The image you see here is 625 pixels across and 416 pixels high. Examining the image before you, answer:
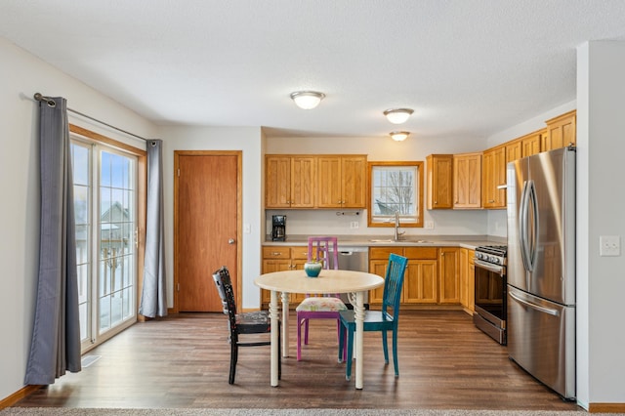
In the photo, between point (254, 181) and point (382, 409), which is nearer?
point (382, 409)

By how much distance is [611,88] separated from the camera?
9.16 ft

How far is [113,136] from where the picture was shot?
4316 millimetres

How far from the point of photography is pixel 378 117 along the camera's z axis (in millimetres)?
4965

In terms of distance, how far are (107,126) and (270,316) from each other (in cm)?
249

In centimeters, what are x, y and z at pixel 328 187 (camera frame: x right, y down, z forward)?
(23, -29, 598)

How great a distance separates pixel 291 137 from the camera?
6219 mm

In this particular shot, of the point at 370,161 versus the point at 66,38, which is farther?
the point at 370,161

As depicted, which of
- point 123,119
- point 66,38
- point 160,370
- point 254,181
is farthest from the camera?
point 254,181

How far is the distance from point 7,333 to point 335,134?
14.4 feet

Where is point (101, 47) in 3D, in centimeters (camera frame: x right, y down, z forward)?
(-143, -109, 289)

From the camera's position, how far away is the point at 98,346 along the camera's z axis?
412 cm

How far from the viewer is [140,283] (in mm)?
5102

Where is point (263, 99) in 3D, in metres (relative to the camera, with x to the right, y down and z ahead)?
(-0.48, -1.06, 4.17)

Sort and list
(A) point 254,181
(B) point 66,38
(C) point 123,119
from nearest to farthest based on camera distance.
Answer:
(B) point 66,38 → (C) point 123,119 → (A) point 254,181

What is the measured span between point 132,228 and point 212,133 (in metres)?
1.53

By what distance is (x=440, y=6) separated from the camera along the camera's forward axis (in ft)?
7.55

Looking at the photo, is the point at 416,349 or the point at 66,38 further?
the point at 416,349

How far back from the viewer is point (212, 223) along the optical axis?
5496 millimetres

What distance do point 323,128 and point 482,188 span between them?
2.27 m

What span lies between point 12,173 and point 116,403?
1698 mm

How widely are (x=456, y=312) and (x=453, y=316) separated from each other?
0.28 meters

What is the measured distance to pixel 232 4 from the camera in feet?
7.52
